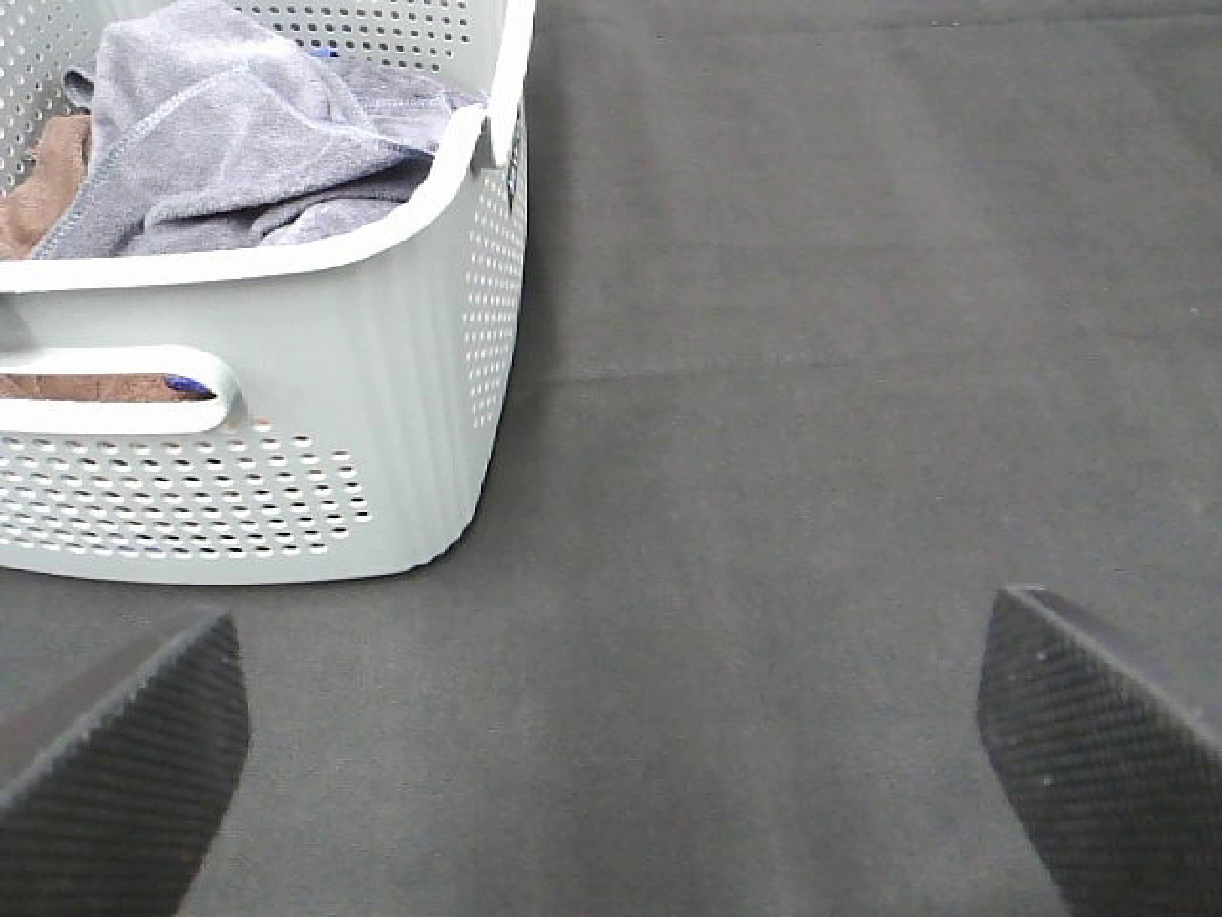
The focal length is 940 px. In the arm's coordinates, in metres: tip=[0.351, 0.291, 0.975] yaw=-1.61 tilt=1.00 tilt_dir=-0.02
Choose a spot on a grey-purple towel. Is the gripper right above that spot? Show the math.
Grey-purple towel: pixel (239, 134)
Spot straight below the gripper: below the picture
Error right in the picture ≈ -0.171 m
Error up in the picture ≈ 0.320 m
Picture right, in the arm's axes = (cos(yaw), sin(yaw)) = (cos(-1.61), sin(-1.61)) = (-0.039, -0.999)
Picture up, in the arm's axes = (-sin(yaw), cos(yaw)) = (0.999, -0.039)
Move = error right * picture right + error up * picture up = -0.171 * (-0.039, -0.999) + 0.320 * (0.999, -0.039) = (0.326, 0.158) m
Goal = tip + move = (0.351, 0.291) + (0.326, 0.158) = (0.677, 0.449) m
Distance to move = sqrt(0.326^2 + 0.158^2) = 0.362 m
Lined up (within 0.02 m)? 0.362 >= 0.02, so no
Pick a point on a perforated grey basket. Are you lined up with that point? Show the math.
Perforated grey basket: pixel (363, 411)
Spot straight below the gripper: below the picture
Error right in the picture ≈ -0.079 m
Error up in the picture ≈ 0.137 m
Picture right, in the arm's axes = (cos(yaw), sin(yaw)) = (cos(-1.61), sin(-1.61)) = (-0.039, -0.999)
Picture up, in the arm's axes = (-sin(yaw), cos(yaw)) = (0.999, -0.039)
Move = error right * picture right + error up * picture up = -0.079 * (-0.039, -0.999) + 0.137 * (0.999, -0.039) = (0.140, 0.074) m
Goal = tip + move = (0.351, 0.291) + (0.140, 0.074) = (0.491, 0.365) m
Distance to move = sqrt(0.140^2 + 0.074^2) = 0.158 m
Lined up (within 0.02 m)? 0.158 >= 0.02, so no
